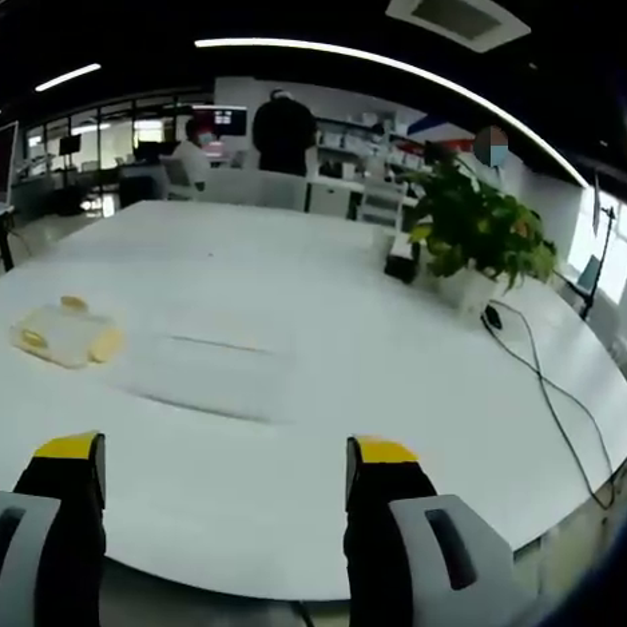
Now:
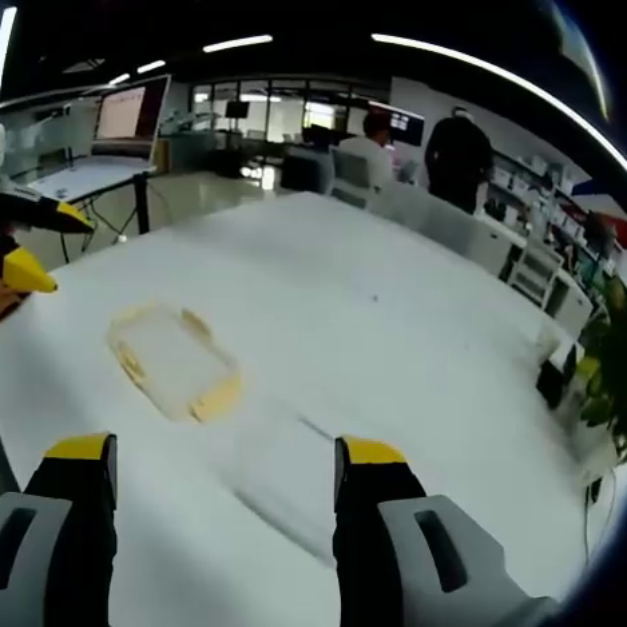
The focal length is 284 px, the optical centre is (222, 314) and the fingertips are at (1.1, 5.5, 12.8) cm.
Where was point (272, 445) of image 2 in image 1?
[159, 359]
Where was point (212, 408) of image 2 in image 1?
[105, 352]
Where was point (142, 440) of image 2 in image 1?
[58, 389]
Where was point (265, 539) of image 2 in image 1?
[182, 418]
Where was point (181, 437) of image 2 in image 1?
[87, 377]
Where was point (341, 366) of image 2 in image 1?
[199, 301]
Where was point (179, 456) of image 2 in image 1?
[91, 388]
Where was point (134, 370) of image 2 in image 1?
[38, 346]
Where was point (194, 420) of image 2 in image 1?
[95, 363]
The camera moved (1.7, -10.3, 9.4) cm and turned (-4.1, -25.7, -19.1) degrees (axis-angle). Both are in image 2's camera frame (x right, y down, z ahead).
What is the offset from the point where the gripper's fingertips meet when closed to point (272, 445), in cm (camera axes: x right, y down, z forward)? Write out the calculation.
Same point in image 1: (159, 359)
Lens distortion: too large to triangulate
Estimated depth ~ 25.4 cm
Right of the camera ~ 4.9 cm
Down from the camera ~ 12.9 cm
Offset = (right, down, depth) - fingertips = (4.9, 12.9, 25.4) - (1.1, 5.5, 12.8) = (3.8, 7.4, 12.6) cm
Between the fingers? no
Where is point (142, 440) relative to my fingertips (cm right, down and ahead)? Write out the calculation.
Same point in image 1: (58, 389)
Lens distortion: too large to triangulate
Estimated depth ~ 25.4 cm
Right of the camera ~ -8.0 cm
Down from the camera ~ 12.5 cm
Offset = (right, down, depth) - fingertips = (-8.0, 12.5, 25.4) - (1.1, 5.5, 12.8) = (-9.1, 7.0, 12.6) cm
Between the fingers? no
